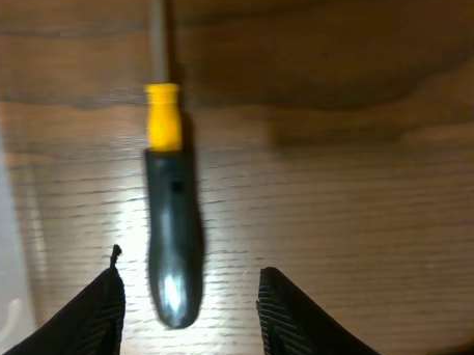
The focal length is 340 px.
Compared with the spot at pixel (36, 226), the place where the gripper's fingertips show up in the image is lower.
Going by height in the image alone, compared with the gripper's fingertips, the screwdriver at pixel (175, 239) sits higher.
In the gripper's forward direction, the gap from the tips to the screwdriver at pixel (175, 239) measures 34 millimetres.
